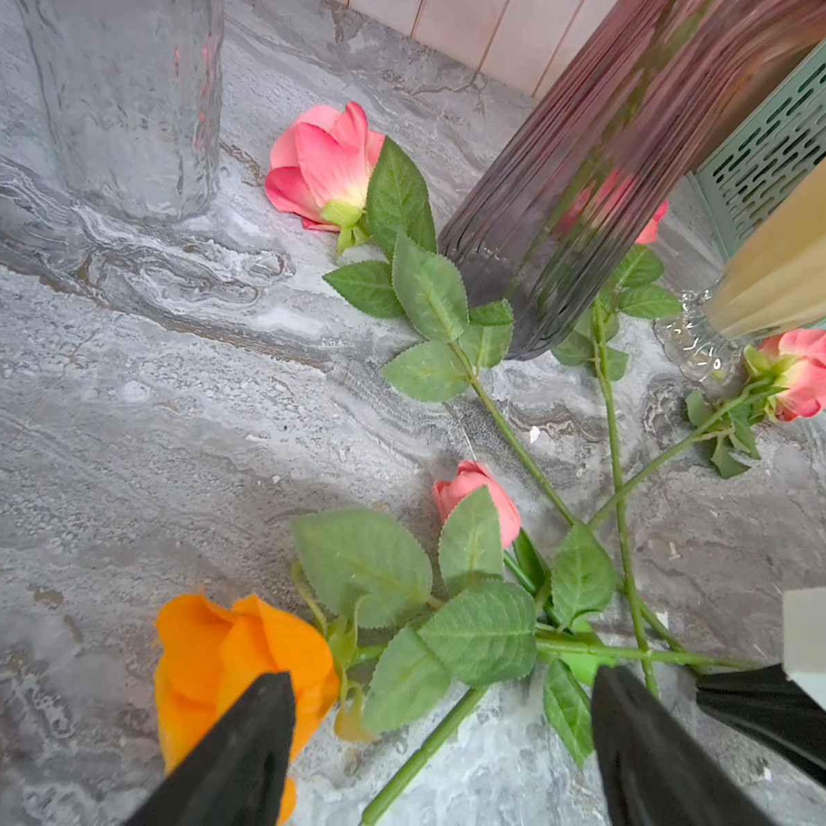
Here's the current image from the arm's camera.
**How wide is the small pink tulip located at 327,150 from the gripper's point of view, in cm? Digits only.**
5.4

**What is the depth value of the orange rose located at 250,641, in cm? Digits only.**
13.7

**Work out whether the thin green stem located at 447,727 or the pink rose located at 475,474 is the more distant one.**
pink rose

